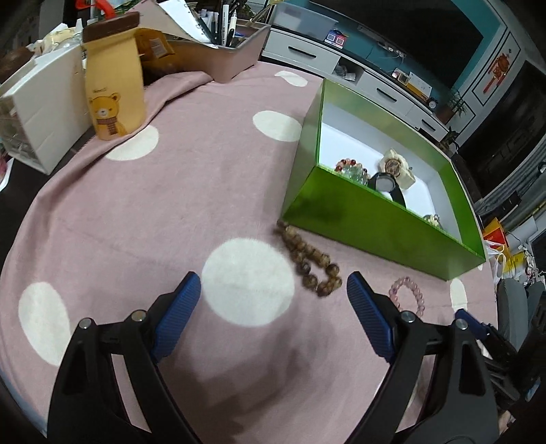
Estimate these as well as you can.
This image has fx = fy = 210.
Seen from the camera, which is farther off, the tablecloth at (x=136, y=212) or point (x=334, y=248)?
=> Point (x=334, y=248).
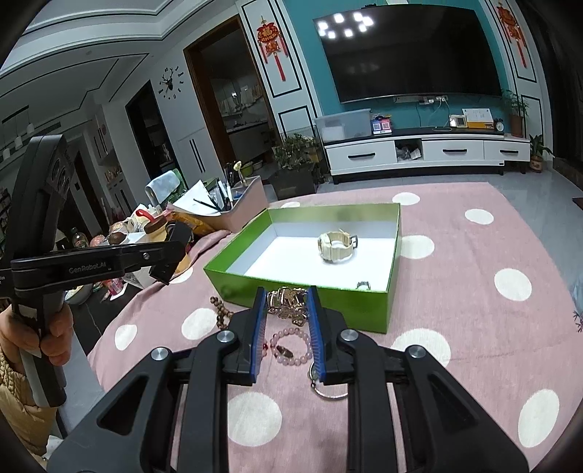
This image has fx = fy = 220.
Seen from the camera, which is farther off, the box at (x=364, y=309) or point (x=145, y=399)?
=> The box at (x=364, y=309).
